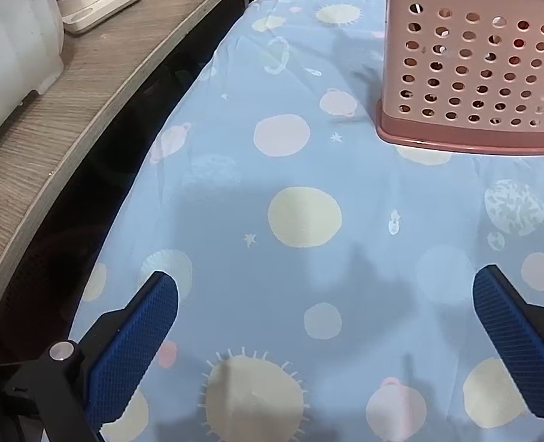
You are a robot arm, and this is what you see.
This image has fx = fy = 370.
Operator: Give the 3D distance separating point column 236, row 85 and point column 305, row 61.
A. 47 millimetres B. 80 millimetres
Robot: B. 80 millimetres
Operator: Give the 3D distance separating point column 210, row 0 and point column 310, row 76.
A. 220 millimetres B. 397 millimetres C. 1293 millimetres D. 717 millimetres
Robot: A. 220 millimetres
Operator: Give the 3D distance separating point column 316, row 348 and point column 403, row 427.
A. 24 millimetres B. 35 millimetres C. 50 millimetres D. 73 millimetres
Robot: D. 73 millimetres
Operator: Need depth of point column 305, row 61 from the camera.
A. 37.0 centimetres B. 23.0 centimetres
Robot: A. 37.0 centimetres
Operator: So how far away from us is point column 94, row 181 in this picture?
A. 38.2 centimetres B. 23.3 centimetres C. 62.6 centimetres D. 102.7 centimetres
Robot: C. 62.6 centimetres
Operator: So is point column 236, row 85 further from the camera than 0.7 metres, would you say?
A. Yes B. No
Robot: B. No
